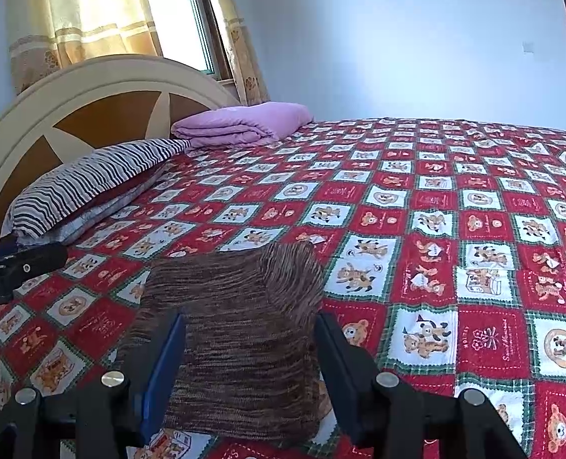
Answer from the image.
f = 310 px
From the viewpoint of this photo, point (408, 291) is thirty-three centimetres away.
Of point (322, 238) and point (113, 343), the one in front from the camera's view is point (113, 343).
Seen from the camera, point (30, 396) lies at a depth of five centimetres.
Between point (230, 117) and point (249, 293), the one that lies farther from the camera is point (230, 117).
